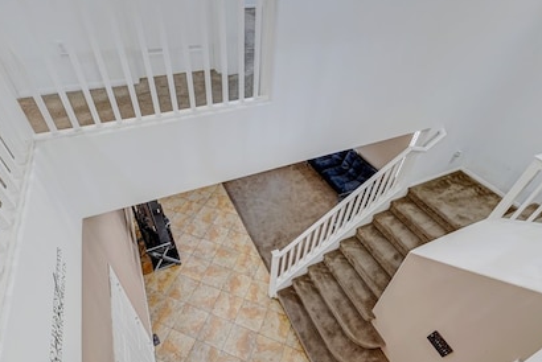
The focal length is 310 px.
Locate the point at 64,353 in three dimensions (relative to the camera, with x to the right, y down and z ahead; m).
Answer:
(-0.79, 0.66, 1.11)

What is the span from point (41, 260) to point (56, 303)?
0.18m

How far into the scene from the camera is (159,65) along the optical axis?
2.61m

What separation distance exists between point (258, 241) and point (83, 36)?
3.19m

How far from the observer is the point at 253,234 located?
4.56m

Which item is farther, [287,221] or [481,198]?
[287,221]

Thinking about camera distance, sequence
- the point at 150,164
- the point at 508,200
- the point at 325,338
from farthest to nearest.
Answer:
1. the point at 325,338
2. the point at 508,200
3. the point at 150,164

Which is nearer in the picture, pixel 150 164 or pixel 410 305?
pixel 150 164

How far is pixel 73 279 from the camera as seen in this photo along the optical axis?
1434 mm

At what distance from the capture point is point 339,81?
7.66 ft

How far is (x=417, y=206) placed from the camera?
3.71 meters

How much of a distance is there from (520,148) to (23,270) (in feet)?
14.6

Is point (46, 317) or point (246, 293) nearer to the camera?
point (46, 317)

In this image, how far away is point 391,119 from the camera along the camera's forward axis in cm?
286

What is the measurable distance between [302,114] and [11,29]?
2168 mm

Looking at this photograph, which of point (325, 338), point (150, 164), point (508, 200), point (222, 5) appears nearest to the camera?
point (222, 5)

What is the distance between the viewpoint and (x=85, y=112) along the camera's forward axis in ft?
6.68

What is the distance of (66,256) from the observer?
1.44m

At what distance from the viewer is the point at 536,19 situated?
2.99 meters

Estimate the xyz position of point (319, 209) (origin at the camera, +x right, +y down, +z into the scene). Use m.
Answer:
(0.80, 0.49, 5.23)

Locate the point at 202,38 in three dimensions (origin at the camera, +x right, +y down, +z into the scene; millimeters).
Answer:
(-407, -833, 1803)

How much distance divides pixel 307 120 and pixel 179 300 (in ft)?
8.59

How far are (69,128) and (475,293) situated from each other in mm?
2753
